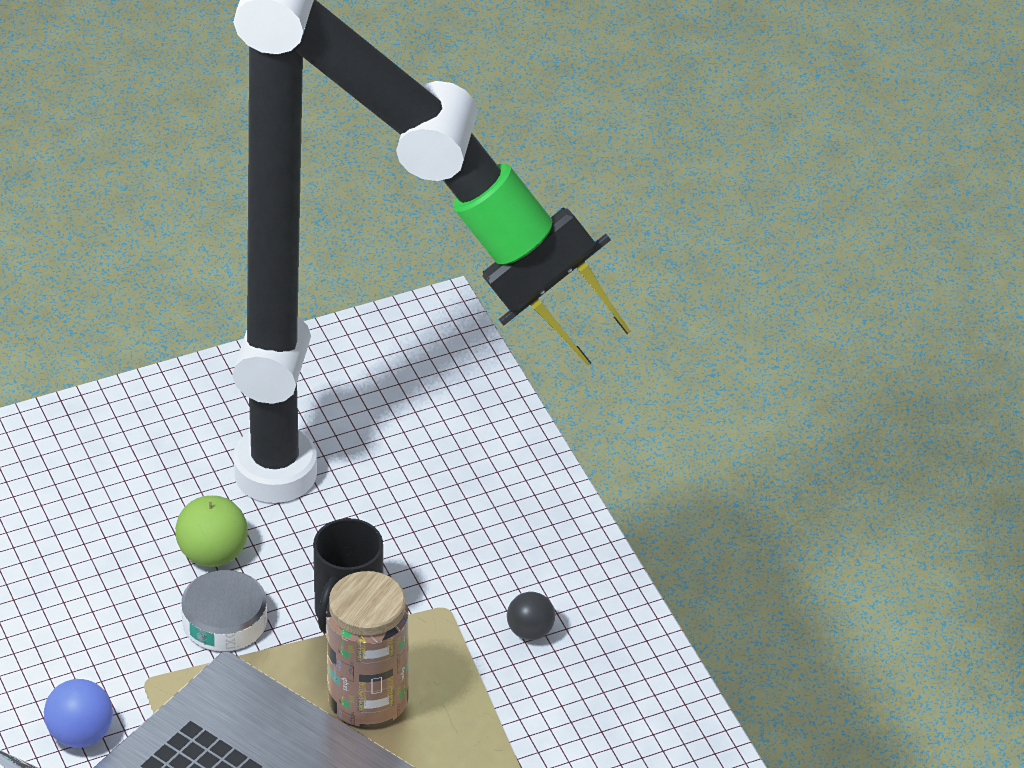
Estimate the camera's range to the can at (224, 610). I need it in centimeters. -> ~400 cm
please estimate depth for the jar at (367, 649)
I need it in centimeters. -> ~385 cm
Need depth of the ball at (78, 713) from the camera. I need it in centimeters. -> ~387 cm
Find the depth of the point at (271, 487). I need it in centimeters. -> ~413 cm
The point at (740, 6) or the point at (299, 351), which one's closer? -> the point at (299, 351)
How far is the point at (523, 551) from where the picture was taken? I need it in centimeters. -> ~411 cm
